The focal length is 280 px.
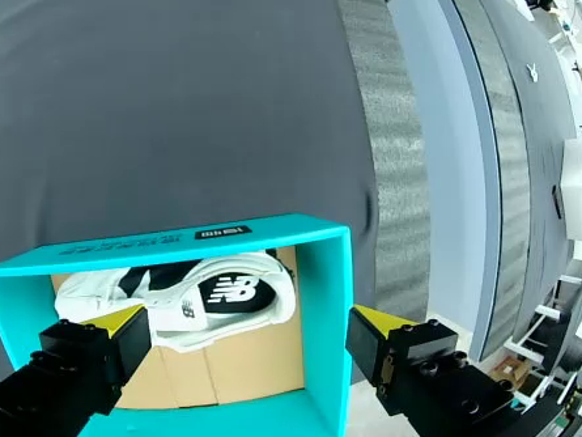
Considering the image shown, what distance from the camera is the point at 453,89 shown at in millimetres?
620

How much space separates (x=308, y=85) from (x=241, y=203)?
19.3 centimetres

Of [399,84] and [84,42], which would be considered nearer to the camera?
[84,42]

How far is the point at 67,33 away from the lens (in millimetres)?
238

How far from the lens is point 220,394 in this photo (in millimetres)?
359

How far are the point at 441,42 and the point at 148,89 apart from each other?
0.773 m

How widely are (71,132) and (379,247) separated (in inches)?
19.07

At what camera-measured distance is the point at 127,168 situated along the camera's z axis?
0.977 feet

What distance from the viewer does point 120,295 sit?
240 mm

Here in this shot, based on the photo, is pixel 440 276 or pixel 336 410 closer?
pixel 336 410

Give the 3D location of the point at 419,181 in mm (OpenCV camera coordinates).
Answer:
(226, -61, 444)

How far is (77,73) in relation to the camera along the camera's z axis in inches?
10.12

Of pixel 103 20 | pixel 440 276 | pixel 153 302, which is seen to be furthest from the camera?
pixel 440 276

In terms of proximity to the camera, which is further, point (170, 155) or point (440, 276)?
point (440, 276)

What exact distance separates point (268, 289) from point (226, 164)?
163 mm

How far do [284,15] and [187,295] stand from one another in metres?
0.412

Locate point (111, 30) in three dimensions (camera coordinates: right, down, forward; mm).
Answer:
(-246, -271, 264)

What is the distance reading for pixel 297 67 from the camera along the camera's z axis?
1.169ft

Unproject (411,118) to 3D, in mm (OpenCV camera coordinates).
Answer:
(216, -169, 430)

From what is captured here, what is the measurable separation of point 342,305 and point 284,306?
0.056 meters

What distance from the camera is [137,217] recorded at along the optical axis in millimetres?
308

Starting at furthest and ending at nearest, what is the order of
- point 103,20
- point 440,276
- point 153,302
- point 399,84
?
point 440,276, point 399,84, point 103,20, point 153,302

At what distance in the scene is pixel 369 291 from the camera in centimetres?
42.4
